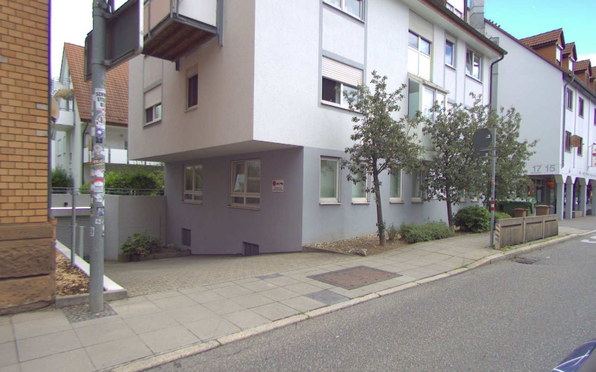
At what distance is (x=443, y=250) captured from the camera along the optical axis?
9153 mm

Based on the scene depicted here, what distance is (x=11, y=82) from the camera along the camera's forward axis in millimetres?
3999

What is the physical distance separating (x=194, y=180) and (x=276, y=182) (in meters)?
8.64

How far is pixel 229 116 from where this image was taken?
968 cm

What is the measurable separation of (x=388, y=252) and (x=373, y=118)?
3221 mm

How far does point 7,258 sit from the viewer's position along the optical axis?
388cm

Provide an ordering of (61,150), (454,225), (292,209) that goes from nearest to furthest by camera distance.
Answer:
(292,209), (454,225), (61,150)

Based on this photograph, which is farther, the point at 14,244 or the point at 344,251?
the point at 344,251

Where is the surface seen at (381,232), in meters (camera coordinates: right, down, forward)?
(2.35, 1.27, 10.20)

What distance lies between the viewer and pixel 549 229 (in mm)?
13080

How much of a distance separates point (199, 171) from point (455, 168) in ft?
33.5

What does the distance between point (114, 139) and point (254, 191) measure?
18.8m

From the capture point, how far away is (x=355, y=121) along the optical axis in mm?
11542

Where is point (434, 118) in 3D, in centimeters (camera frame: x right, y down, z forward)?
(514, -246, 1382)

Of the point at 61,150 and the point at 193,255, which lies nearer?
the point at 193,255

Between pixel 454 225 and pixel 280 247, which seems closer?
pixel 280 247

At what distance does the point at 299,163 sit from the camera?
10.2 meters

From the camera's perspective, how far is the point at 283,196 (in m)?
10.7

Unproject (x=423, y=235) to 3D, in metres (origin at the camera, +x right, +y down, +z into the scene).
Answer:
(3.65, 1.39, 10.57)

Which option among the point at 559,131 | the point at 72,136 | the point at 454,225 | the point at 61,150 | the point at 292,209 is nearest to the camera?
the point at 292,209

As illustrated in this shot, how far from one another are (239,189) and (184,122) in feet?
10.1

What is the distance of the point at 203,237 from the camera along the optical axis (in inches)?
565

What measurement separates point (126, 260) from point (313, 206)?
30.5 feet
